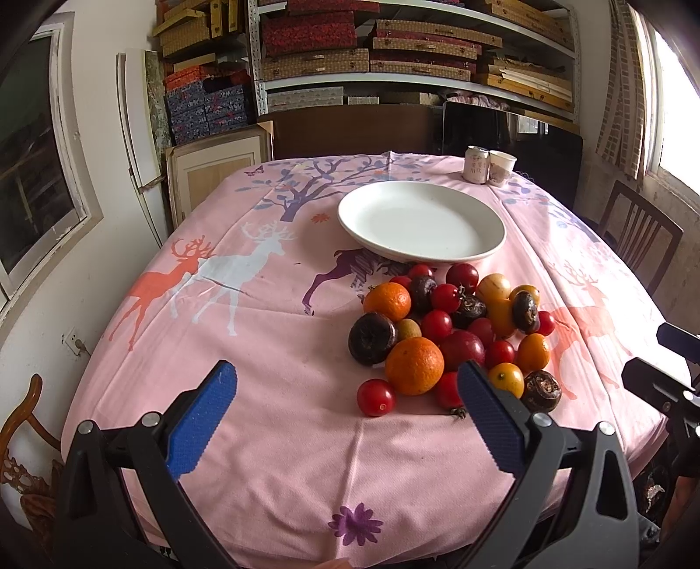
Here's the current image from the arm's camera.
Q1. Say the paper cup is blown leftward. Does it drift toward the middle or the edge of the image?
A1. The middle.

Q2. Turn the image upside down: which of the paper cup or the red tomato located at (375, 394) would now appear higher?
A2. The red tomato.

Q3. In this photo, which edge of the red tomato located at (375, 394) faces toward the paper cup: left or right?
A3. Right.

